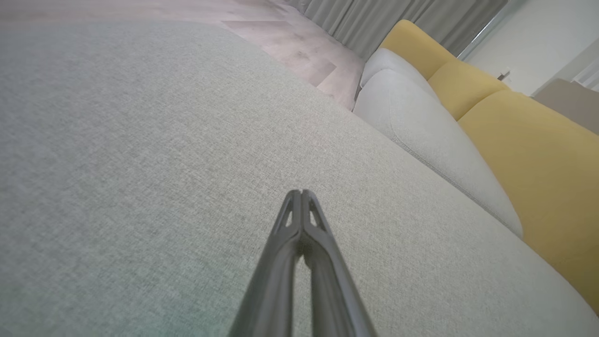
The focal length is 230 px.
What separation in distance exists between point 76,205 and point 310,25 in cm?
336.3

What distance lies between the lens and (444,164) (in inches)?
24.18

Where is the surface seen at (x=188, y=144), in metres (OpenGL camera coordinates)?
(-0.085, 0.027, -0.173)

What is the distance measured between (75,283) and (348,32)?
3.727m

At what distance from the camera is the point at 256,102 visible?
0.836 ft

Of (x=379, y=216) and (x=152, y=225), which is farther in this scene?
(x=379, y=216)

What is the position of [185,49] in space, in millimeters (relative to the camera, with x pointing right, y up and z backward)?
(-134, 153, -265)

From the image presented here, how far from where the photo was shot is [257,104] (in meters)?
0.253

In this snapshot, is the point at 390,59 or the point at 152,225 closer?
the point at 152,225

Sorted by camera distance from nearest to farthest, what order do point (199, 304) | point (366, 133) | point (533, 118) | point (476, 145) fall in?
point (199, 304) < point (366, 133) < point (533, 118) < point (476, 145)

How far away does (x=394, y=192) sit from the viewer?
0.895 feet

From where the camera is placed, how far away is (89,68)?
17.7 cm

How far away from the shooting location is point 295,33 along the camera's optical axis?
217.0 cm

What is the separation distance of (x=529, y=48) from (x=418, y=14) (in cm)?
152.9

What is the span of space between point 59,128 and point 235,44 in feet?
0.951

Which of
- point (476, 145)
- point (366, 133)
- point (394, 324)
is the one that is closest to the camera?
point (394, 324)

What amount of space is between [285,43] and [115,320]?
6.634 feet

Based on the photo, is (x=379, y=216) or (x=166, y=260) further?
(x=379, y=216)

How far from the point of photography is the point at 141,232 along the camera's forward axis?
0.411 ft

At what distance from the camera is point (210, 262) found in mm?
133

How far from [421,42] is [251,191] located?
2.825m

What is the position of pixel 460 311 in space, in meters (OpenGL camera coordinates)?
(0.146, -0.120, -0.201)

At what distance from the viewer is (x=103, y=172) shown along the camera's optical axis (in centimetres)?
13.4
